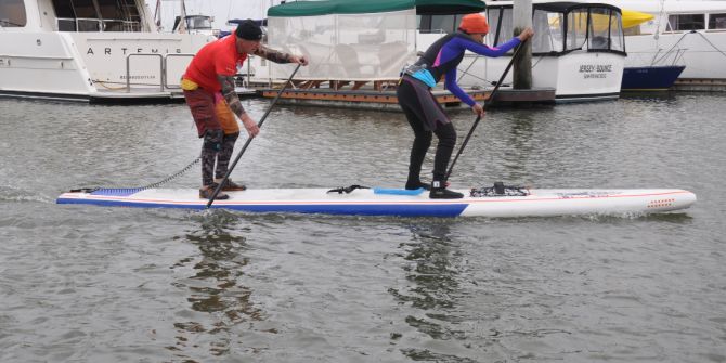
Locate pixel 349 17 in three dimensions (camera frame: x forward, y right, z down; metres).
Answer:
(20.23, -0.34, -4.09)

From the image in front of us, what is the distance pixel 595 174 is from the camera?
10617 millimetres

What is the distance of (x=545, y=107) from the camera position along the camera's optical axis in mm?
21109

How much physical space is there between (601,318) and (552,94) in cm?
1656

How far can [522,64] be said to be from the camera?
2164cm

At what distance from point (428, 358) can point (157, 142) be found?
396 inches

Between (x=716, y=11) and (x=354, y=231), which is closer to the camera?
(x=354, y=231)

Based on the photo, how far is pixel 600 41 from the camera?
23.5 metres

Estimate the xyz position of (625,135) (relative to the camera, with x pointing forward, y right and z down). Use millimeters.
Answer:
(14875, 4832, -837)

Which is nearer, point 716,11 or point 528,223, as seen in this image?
point 528,223

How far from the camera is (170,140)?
14.1 metres

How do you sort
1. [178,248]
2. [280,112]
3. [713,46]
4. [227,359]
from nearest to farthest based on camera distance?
1. [227,359]
2. [178,248]
3. [280,112]
4. [713,46]

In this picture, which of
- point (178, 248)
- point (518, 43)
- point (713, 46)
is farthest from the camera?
point (713, 46)

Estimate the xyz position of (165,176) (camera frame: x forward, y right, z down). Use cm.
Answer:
(1056, -258, -7)

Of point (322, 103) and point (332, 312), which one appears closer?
point (332, 312)

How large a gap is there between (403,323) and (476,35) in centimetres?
386

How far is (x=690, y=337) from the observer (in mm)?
4938

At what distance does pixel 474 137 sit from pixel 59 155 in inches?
275

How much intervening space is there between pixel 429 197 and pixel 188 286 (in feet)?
10.2

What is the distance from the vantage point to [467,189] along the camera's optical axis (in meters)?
8.81

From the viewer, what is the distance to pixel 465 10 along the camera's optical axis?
22703mm

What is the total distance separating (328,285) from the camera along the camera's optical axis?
5.89m

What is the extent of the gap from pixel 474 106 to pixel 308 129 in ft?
26.0
